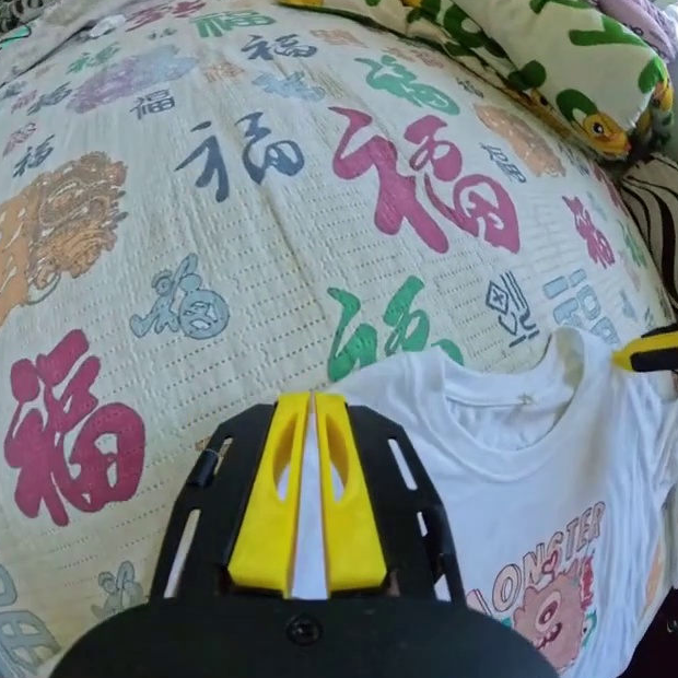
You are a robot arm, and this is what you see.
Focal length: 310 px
Input: Looking at this photo, is the point at (164, 166) farther from the camera than the point at (131, 393)?
1. Yes 2. No
Output: 1
Input: What's the as-the-crow-flies distance from the point at (128, 208) to the point at (131, 393)?
1. 35.3 centimeters 2. 75.9 centimeters 3. 16.4 centimeters
Output: 3
Input: How far is the point at (582, 482) to the point at (518, 255)?
1. 12.4 centimeters 2. 53.3 centimeters 3. 25.8 centimeters
Output: 3
Input: quick q: the point at (128, 208) under 50 centimeters from the cam?
1. No 2. Yes
Output: 2
